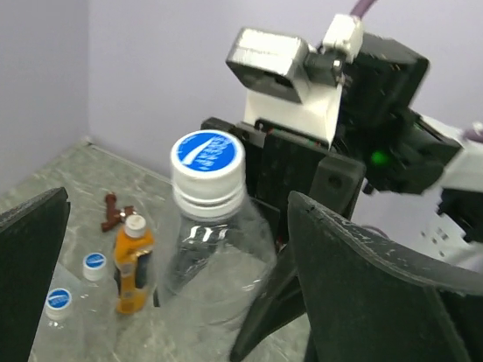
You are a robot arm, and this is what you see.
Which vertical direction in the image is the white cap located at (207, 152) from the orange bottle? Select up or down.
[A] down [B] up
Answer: B
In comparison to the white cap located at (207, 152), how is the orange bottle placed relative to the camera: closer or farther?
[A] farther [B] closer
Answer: A
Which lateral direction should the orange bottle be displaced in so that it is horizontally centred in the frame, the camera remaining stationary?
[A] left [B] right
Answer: B
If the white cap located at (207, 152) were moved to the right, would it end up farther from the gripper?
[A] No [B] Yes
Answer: B
